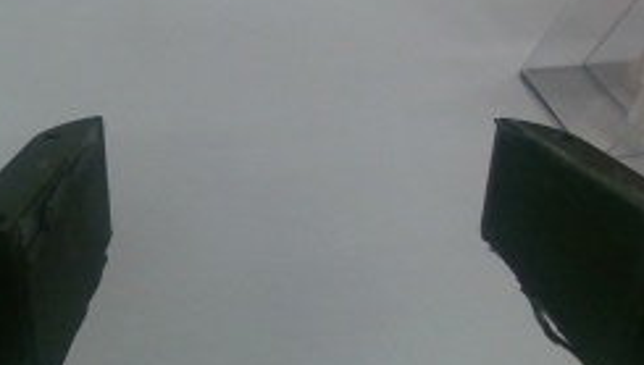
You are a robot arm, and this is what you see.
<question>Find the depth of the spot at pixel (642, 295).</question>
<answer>Approximately 7.9 cm.</answer>
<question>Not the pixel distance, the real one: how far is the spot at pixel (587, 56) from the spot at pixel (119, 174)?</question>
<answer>Approximately 21.6 cm.</answer>
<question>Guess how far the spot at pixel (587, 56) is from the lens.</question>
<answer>Maybe 27.7 cm.</answer>
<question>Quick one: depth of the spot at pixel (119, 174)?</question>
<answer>Its depth is about 19.6 cm.</answer>
